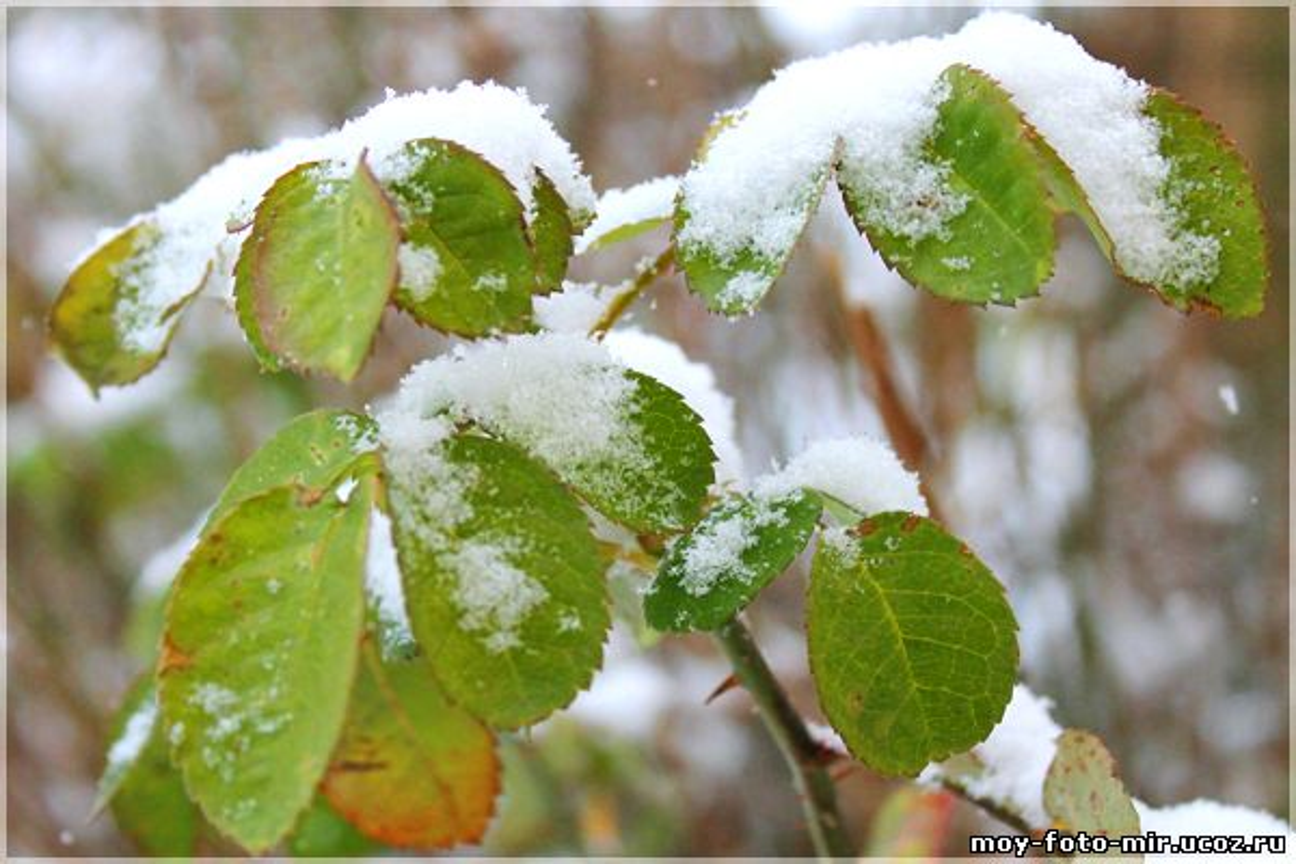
What does the green leaf at (266, 655) measure lengthwise?
a: 33.5 cm
b: 8.4 cm
c: 16.8 cm
d: 4.2 cm
Answer: d
Given the bare twig at (789, 741) and the green leaf at (266, 655), return the one farther from the camera.
a: the green leaf
b: the bare twig
Answer: b
Does the green leaf at (266, 655) fit in 1 cm of space side to side?
a: Yes
b: No
Answer: b
How wide is the bare twig at (789, 741) from the gripper's point of view in centimetres?
Answer: 0.5 cm
